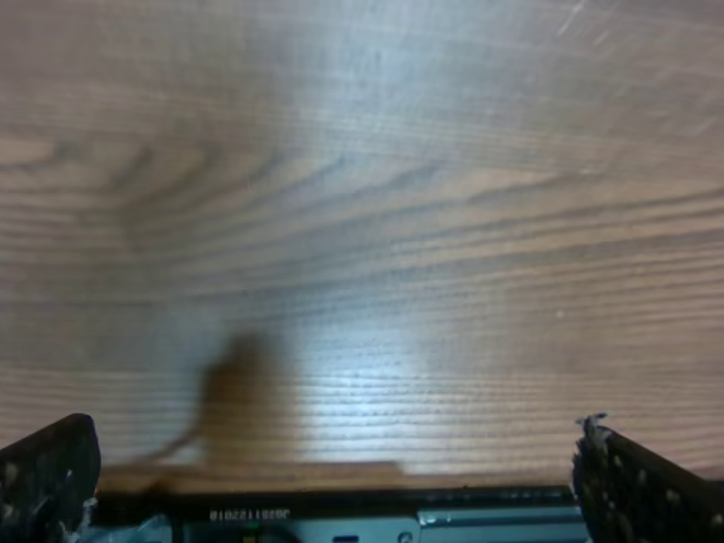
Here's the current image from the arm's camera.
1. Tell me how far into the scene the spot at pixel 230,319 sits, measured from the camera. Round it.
Maybe 26 centimetres.
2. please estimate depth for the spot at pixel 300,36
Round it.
Around 23 centimetres.
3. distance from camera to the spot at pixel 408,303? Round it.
Estimated at 28 centimetres.
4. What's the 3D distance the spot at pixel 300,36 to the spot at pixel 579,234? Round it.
They're about 18 centimetres apart.
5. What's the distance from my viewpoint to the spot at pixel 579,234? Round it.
Close to 28 centimetres.
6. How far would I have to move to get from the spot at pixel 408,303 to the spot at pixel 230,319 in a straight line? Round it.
About 10 centimetres, straight-line.
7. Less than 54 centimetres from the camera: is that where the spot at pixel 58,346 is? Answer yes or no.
Yes.
